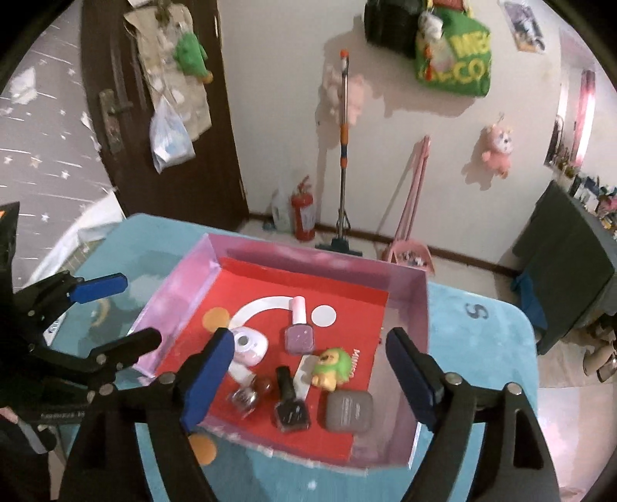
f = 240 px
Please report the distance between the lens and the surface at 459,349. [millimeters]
256 millimeters
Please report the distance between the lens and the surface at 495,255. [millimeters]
1159 millimeters
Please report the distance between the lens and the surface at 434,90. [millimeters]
708 millimeters
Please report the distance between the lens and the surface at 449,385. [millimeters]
67 millimeters
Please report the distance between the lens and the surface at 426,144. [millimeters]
874 millimeters
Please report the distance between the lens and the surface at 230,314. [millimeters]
313 millimeters
